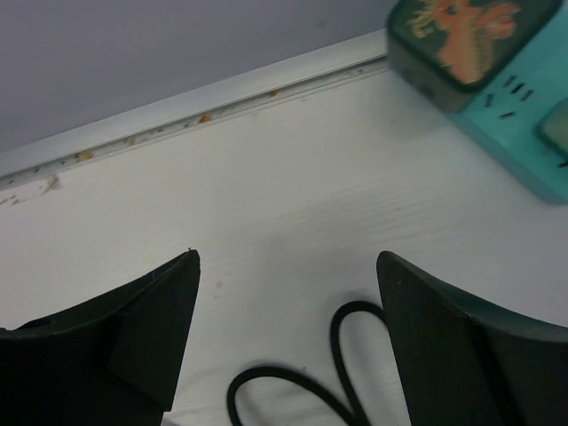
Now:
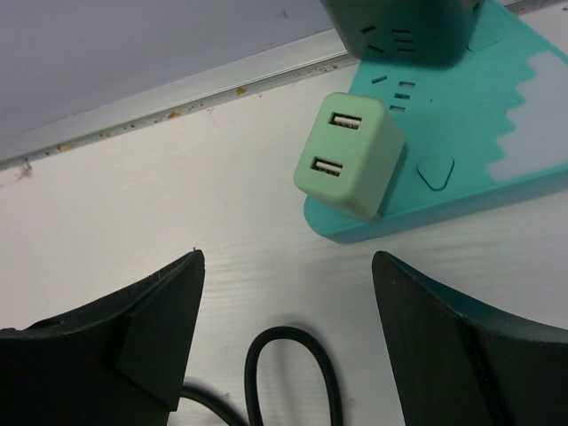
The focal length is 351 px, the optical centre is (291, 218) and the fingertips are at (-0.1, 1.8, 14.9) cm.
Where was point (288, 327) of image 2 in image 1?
[361, 301]
